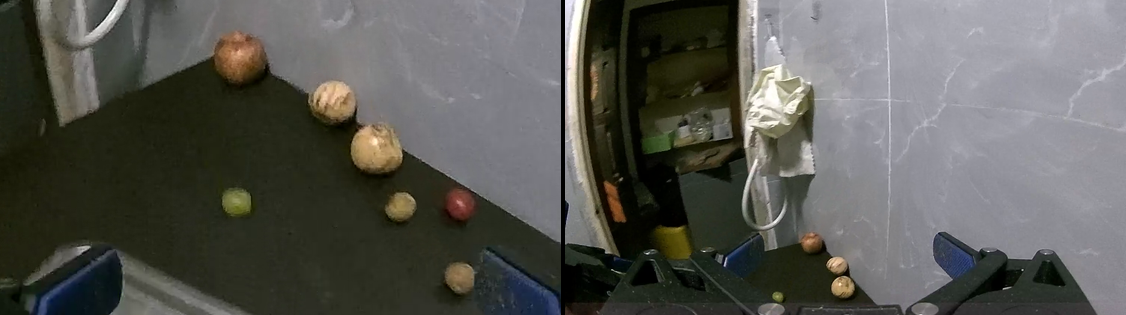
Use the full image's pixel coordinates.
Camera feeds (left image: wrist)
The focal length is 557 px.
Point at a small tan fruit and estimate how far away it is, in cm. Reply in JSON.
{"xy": [399, 206], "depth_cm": 51.2}
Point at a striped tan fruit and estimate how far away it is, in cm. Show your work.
Location: (333, 100)
Endpoints: (311, 110), (355, 96)
Size in the image = √((355 − 311)² + (110 − 96)²) = 46 px
True size ≈ 5.2 cm
Depth = focal length × true size ÷ size in the image = 557 × 5.2 ÷ 46 = 63.0 cm
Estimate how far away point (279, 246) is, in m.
0.491
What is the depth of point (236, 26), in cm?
72.8
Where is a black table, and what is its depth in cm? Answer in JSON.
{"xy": [159, 167], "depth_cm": 55.6}
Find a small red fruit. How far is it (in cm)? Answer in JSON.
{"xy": [460, 204], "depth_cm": 52.0}
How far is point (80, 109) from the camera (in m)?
0.929
